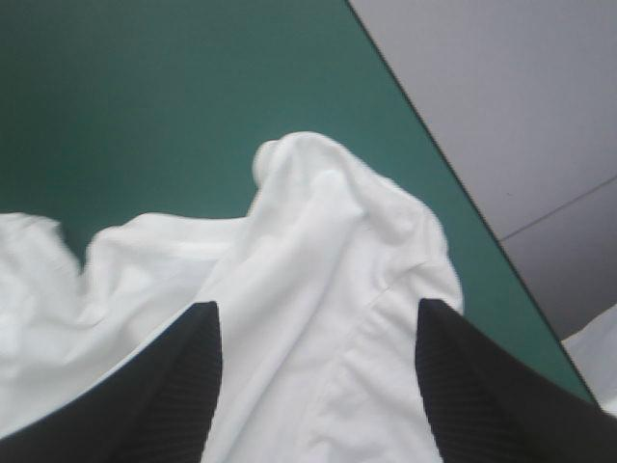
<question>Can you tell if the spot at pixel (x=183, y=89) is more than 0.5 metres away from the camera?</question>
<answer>No</answer>
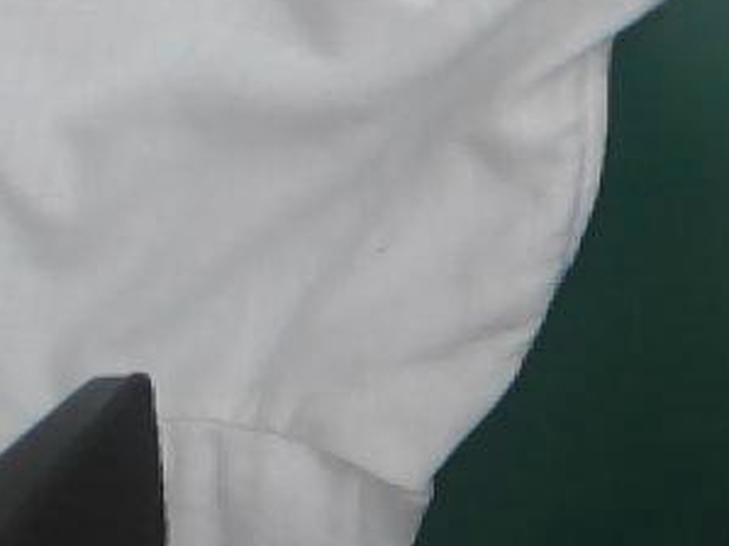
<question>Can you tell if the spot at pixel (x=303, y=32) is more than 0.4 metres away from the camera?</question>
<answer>No</answer>
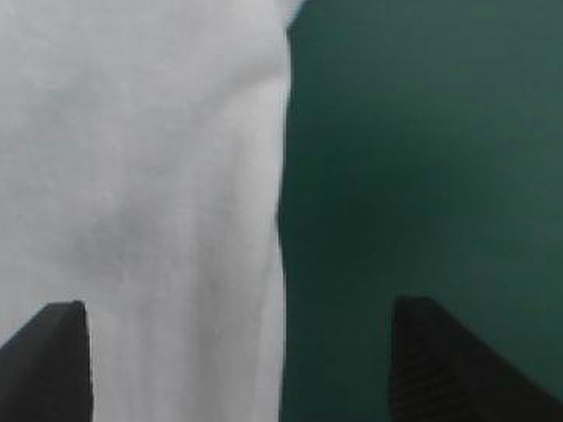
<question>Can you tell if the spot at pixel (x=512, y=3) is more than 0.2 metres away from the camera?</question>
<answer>No</answer>
